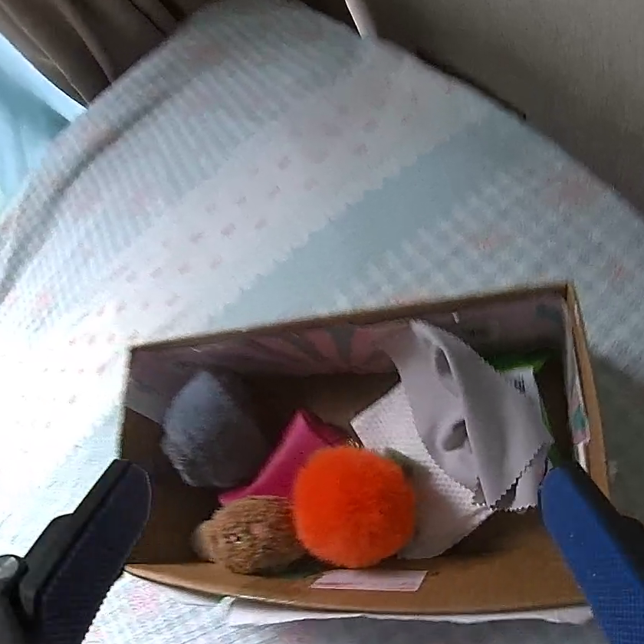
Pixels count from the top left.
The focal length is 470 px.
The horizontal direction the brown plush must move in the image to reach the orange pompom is right.
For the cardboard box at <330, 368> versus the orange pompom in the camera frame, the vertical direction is up.
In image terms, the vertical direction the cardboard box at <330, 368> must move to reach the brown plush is down.
